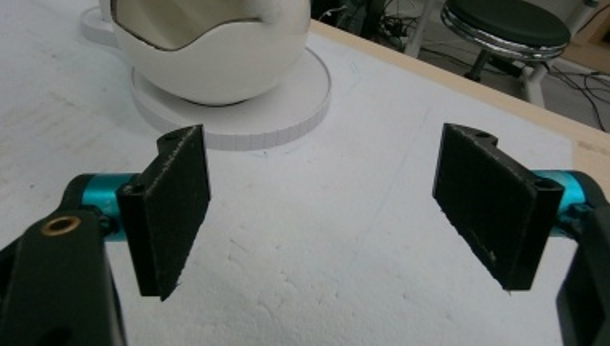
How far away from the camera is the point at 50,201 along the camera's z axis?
19.7 centimetres

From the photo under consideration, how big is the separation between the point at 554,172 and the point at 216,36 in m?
0.167

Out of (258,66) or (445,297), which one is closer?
(445,297)

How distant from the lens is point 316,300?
0.183 m

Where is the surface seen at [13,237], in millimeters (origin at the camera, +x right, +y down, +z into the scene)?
(-154, 34, 179)

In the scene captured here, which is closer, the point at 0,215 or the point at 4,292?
the point at 4,292

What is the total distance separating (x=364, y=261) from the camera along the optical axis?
203mm

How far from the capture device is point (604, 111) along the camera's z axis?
5.585ft

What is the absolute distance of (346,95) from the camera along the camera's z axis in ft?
1.040

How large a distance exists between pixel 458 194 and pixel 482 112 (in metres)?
0.268

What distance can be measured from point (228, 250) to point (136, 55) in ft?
0.434

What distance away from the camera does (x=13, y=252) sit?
6.7cm

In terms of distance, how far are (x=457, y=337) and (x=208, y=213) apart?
150mm

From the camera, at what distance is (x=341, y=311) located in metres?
0.181

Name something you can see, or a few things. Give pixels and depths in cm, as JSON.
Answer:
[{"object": "bowl", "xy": [212, 39], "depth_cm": 18.9}]

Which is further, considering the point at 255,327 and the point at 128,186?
the point at 255,327

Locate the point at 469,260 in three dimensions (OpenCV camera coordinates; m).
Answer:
(0.100, 0.053, 0.215)

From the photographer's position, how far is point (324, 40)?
0.381 meters
